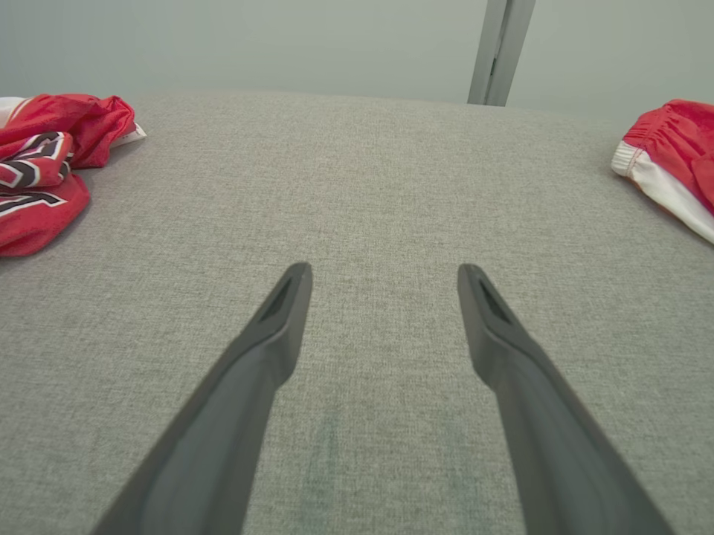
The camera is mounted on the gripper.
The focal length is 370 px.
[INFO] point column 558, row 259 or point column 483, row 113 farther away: Point column 483, row 113.
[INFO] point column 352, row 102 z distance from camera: 371 millimetres.
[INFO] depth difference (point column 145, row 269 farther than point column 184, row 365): 35 millimetres.
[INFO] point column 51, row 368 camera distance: 159 millimetres.
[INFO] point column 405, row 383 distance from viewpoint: 156 millimetres.
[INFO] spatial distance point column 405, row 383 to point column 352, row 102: 310 millimetres.
